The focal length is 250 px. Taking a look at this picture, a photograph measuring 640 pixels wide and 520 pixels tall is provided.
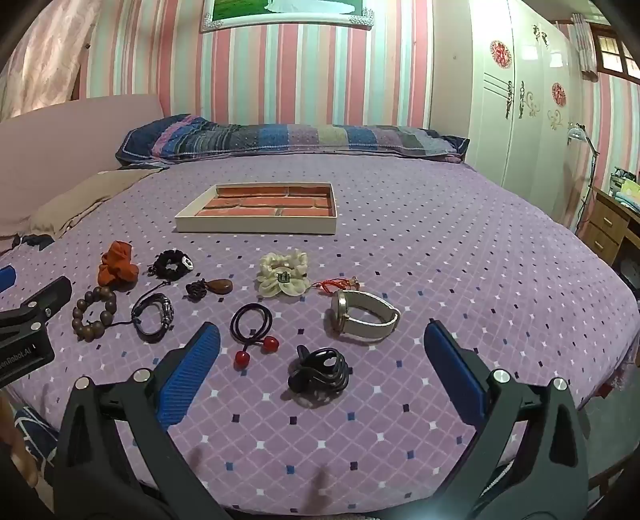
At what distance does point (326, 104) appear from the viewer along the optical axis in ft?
5.517

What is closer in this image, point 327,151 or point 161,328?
point 161,328

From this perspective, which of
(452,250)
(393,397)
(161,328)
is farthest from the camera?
(452,250)

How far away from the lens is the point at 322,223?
0.454 metres

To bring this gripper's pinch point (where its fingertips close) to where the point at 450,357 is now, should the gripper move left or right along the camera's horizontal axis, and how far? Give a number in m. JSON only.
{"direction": "right", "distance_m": 0.050}

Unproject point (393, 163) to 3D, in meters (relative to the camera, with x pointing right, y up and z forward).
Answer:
(0.362, 0.448, 1.122)

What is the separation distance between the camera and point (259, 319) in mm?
279

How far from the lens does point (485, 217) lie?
0.596 meters

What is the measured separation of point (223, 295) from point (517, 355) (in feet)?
1.315

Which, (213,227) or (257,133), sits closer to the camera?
(213,227)

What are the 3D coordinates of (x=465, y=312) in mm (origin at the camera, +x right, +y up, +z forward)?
(196, -78, 285)

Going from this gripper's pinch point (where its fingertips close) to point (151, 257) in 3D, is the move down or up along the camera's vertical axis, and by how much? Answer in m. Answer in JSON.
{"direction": "up", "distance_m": 0.032}

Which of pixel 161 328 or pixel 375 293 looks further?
pixel 375 293

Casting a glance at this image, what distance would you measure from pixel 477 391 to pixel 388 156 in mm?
1426

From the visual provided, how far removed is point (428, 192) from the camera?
29.73 inches

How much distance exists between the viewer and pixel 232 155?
1.208m

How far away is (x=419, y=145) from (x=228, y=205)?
1.265 meters

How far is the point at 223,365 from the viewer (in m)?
0.227

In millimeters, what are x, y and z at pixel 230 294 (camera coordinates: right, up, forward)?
(-119, -53, 313)

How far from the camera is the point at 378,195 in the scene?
2.245 ft

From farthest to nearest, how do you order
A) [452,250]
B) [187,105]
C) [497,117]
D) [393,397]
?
[187,105]
[497,117]
[452,250]
[393,397]

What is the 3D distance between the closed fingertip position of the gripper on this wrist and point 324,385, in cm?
10.4

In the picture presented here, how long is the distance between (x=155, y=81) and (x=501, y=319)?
255.3cm

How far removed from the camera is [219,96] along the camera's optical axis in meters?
1.566

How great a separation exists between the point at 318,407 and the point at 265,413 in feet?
0.164

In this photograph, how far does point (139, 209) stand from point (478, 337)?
83.9 centimetres

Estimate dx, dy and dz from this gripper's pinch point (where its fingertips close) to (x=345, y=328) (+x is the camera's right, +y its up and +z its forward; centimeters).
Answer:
(2.7, -4.2, 12.8)
